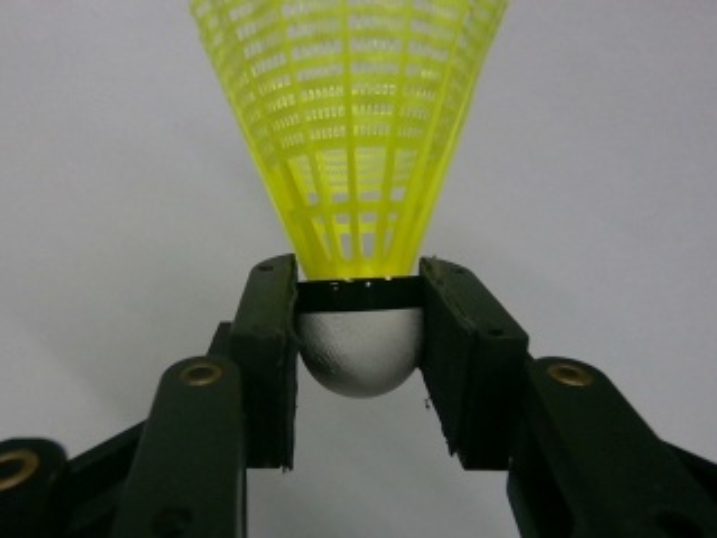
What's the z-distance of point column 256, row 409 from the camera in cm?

6.9

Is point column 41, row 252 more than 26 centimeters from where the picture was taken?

no

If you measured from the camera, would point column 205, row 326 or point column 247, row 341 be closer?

point column 247, row 341

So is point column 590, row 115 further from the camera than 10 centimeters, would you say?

yes

